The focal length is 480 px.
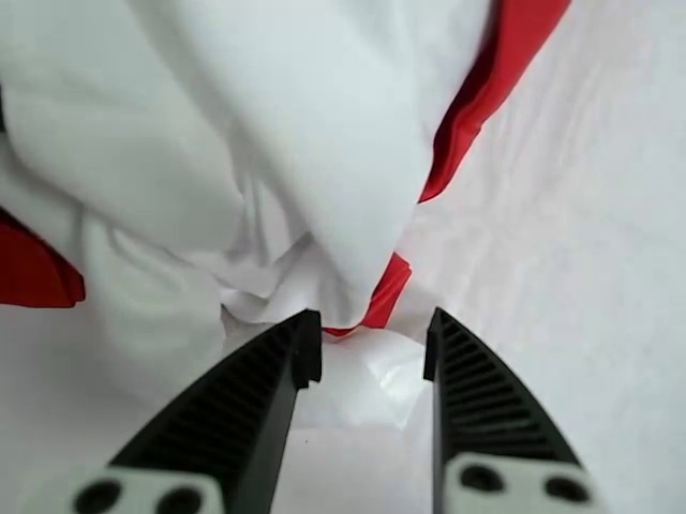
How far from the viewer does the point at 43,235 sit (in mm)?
125

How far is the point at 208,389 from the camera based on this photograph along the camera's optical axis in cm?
9.8

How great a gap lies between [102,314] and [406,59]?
3.60 inches

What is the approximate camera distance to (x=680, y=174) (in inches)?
6.18

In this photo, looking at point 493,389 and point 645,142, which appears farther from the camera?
point 645,142

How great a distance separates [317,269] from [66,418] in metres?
0.144

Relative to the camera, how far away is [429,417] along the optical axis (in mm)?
195

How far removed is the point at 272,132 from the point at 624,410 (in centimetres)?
18.2

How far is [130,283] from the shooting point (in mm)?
115

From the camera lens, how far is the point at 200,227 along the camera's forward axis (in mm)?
107

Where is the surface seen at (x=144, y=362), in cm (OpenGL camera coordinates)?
(-4.9, -2.6, -12.0)

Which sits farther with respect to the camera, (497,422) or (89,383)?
(89,383)

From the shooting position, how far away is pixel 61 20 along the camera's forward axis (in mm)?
84

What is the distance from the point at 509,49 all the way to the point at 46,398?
20.8 centimetres

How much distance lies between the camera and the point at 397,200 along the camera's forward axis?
115 millimetres

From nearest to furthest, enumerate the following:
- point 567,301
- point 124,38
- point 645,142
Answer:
point 124,38 < point 645,142 < point 567,301

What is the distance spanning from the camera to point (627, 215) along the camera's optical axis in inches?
6.40

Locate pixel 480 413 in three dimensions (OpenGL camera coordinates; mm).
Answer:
(26, -30, -91)

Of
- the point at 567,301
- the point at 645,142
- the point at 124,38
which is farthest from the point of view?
the point at 567,301

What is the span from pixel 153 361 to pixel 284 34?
0.082m

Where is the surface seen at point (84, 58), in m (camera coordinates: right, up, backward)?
(-0.046, 0.035, -0.087)

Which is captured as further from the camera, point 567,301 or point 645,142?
point 567,301
